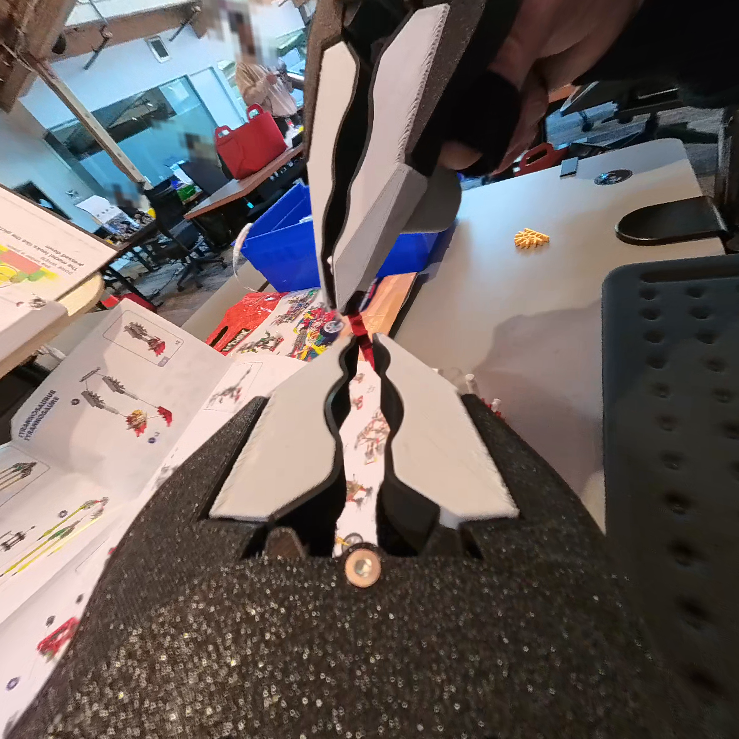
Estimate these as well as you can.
If I'm looking through this camera, how far away is the yellow connector at <531, 238>?
Answer: 34.4 cm
What is the distance between the camera and the blue bin at <280, 248>?
Answer: 44.1 cm
Would you say pixel <481, 156> sits under 7 cm away from the camera?
Answer: No
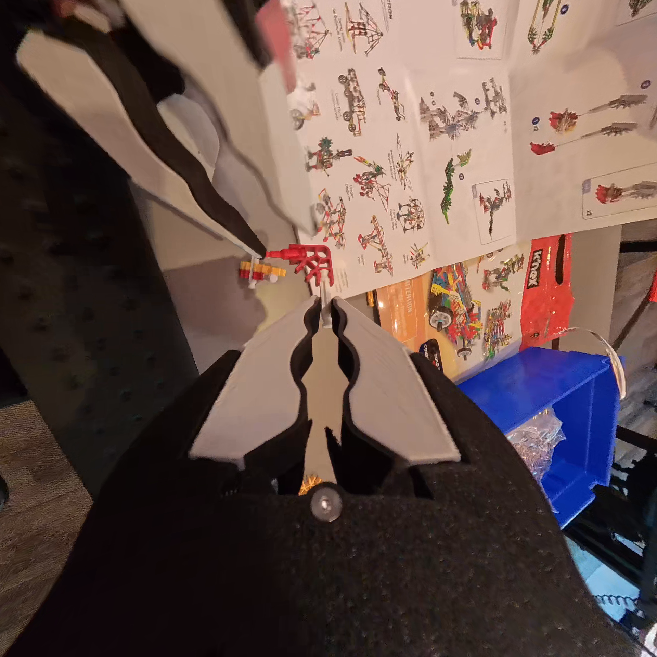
If I'm looking through this camera, how far away is the red corner connector at <312, 261>?
Answer: 15.6 cm
What is the distance between the camera and the white instruction sheet at <409, 142>?
Answer: 26.5 cm
Would you say pixel <605, 134> sits under 50 cm away from the camera?
Answer: Yes
